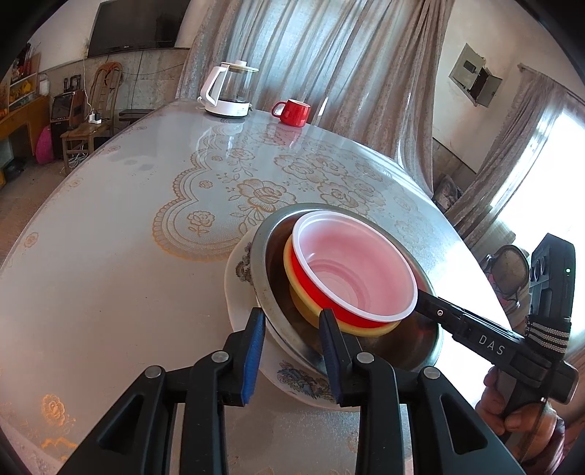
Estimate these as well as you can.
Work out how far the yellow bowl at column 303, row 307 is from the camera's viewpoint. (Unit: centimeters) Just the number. 14.0
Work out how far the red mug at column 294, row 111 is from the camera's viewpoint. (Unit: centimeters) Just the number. 62.6
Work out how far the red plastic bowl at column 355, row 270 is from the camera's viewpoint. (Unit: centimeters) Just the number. 20.6
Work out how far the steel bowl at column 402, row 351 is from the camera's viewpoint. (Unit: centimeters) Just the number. 15.2
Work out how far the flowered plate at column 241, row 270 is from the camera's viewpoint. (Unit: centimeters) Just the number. 16.5
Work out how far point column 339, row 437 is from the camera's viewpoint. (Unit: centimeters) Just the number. 13.6
